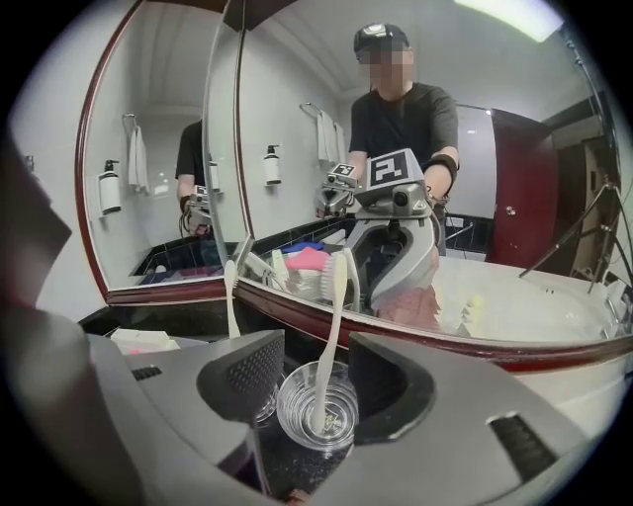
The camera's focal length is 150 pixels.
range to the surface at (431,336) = 9.1 cm
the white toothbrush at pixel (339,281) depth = 11.2 cm
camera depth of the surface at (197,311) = 21.9 cm
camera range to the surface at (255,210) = 56.5 cm
